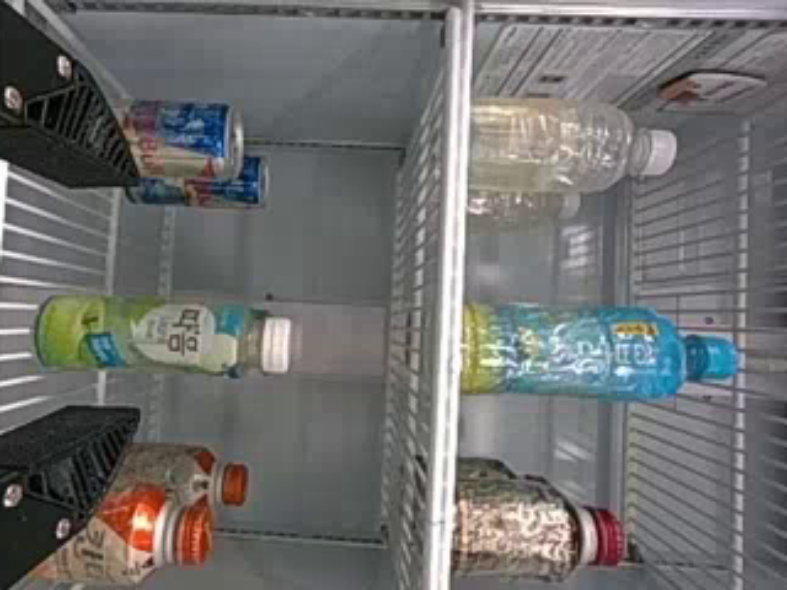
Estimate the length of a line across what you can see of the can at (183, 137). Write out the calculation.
True size ≈ 5.0 cm
Endpoints: (183, 104), (183, 178)
Apparent size = 178 - 104 = 74 px
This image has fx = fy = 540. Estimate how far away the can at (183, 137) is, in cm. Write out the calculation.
Distance = focal length · true size / apparent size = 540 · 5.0 / 74 = 36.5 cm
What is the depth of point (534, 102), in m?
0.349
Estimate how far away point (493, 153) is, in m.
0.348
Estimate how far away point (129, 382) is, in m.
0.589
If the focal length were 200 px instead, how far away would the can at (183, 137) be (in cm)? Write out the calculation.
Distance = focal length · true size / apparent size = 200 · 5.0 / 74 = 13.5 cm
